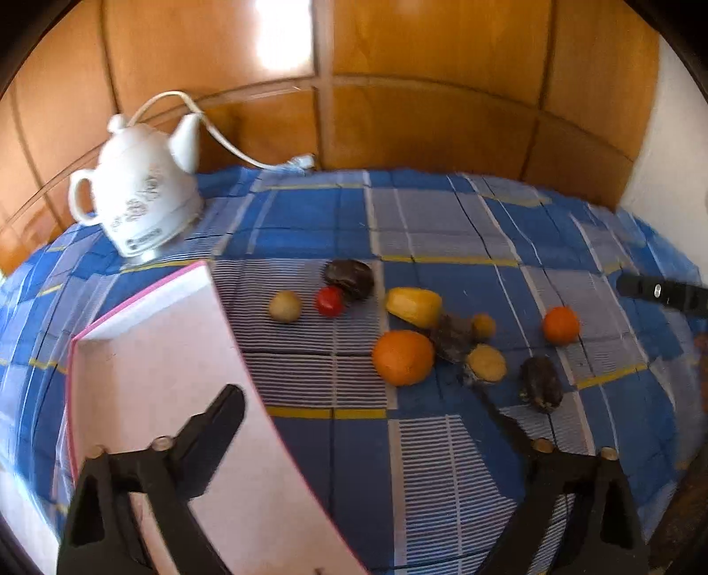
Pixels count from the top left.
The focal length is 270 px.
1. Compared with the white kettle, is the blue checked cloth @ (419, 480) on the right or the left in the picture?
Right
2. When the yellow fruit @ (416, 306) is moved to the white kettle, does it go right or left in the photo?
Left
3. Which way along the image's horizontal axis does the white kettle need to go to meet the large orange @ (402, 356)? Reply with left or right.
Right
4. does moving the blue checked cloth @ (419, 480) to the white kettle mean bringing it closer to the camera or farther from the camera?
Farther
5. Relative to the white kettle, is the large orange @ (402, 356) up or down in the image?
Down
